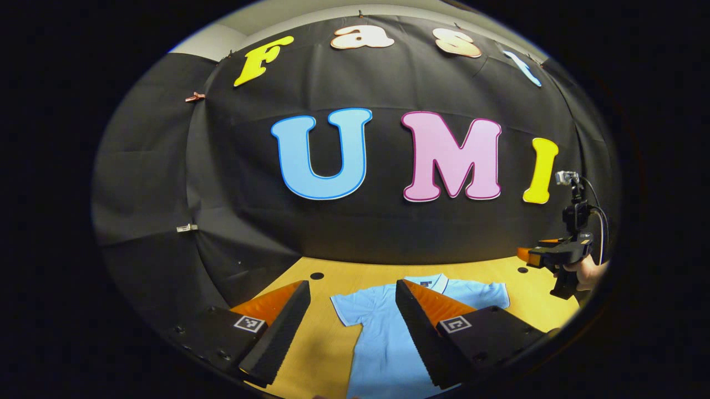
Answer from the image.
What depth would a depth sensor at the camera report for point (214, 270)?

Somewhere near 20.4 in.

Can you tell me which is farther away, point (303, 238) or point (388, 174)?

Point (303, 238) lies farther out.

is point (281, 267) nearer to camera compared to point (214, 210)

No

distance camera point (471, 205)

Maybe 18.6 in.

Given 50 in, is point (267, 135) nearer the camera than that?

Yes

what's the real distance point (303, 238) to point (388, 174)

Somewhere around 16.0 in.

How far does point (267, 135) sit from point (281, 267)?

Looks like 24.5 in.

